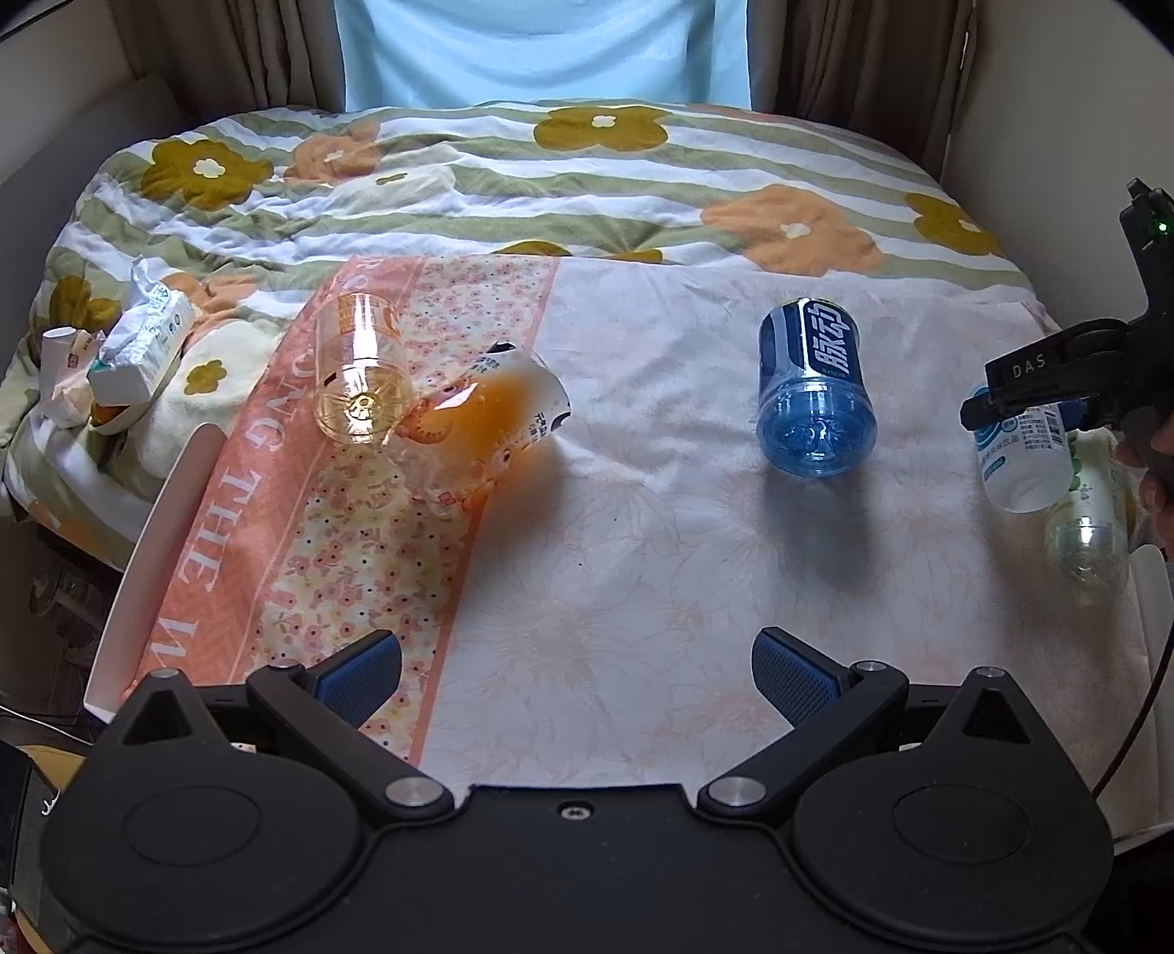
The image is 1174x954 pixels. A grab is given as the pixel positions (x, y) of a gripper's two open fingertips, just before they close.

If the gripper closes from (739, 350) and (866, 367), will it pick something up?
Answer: Yes

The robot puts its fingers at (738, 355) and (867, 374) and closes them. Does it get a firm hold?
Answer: Yes

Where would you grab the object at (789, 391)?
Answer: [[731, 374], [872, 395]]

